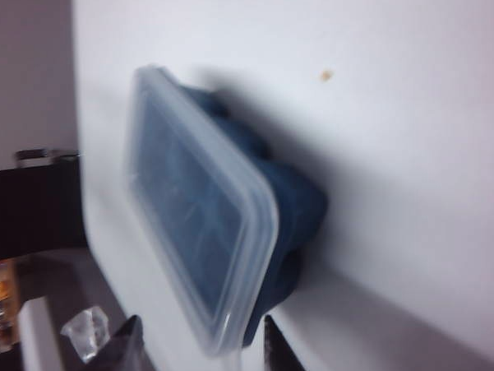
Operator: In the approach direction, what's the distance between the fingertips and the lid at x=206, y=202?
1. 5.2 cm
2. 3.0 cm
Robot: 1.
